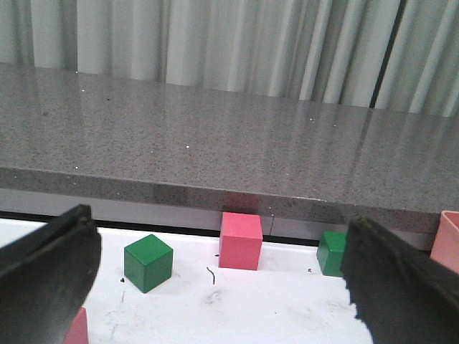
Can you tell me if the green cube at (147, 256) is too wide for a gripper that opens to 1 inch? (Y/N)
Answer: Y
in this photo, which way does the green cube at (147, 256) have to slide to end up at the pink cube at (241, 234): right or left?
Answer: Right
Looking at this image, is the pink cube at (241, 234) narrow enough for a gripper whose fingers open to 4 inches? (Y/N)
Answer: Y
